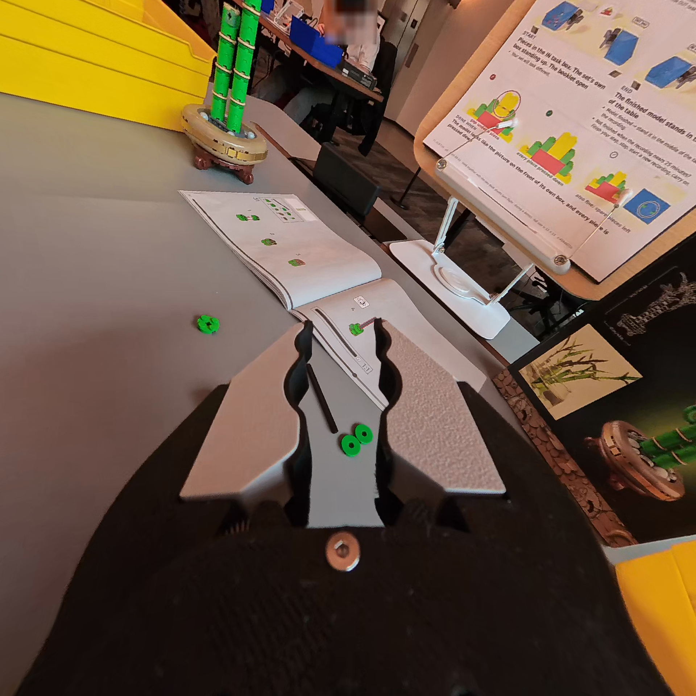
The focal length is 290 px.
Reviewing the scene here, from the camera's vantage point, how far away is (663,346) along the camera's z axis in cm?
24.8

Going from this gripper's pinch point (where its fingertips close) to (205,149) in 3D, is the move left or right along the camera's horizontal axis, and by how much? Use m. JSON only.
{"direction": "left", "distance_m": 0.172}

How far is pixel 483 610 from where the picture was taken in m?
0.043

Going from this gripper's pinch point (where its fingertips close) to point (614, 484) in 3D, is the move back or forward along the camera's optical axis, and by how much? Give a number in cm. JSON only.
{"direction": "forward", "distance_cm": 11.9}

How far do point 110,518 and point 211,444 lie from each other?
0.074 ft

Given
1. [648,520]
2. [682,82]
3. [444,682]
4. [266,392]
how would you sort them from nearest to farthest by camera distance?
[444,682], [266,392], [648,520], [682,82]

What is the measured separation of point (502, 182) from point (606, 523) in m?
0.384

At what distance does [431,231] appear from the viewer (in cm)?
310.7

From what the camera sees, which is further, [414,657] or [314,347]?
[314,347]

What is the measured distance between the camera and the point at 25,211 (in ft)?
0.731

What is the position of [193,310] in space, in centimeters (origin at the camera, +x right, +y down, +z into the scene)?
(-12.4, -3.0, 23.5)

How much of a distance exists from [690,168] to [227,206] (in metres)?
0.489

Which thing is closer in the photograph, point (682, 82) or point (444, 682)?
point (444, 682)

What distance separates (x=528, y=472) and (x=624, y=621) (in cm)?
2.6

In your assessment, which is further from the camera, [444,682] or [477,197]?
[477,197]

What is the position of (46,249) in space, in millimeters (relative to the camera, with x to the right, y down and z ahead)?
(-217, -71, 211)

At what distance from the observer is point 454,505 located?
0.062 m

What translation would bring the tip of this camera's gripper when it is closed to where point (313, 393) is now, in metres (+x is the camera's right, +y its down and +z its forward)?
(-0.027, 0.050, 0.085)

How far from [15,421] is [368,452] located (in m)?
0.203

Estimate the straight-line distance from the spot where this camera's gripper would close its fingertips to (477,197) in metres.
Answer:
0.316

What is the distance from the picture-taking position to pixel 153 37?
32.1 centimetres

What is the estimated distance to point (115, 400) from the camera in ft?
0.560

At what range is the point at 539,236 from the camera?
1.104 feet

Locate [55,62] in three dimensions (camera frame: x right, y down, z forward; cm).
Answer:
(-29.6, -28.9, 29.5)

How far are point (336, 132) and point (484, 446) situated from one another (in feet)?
15.704

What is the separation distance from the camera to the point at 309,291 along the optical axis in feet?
1.005

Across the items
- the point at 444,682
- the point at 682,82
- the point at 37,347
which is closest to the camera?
the point at 444,682
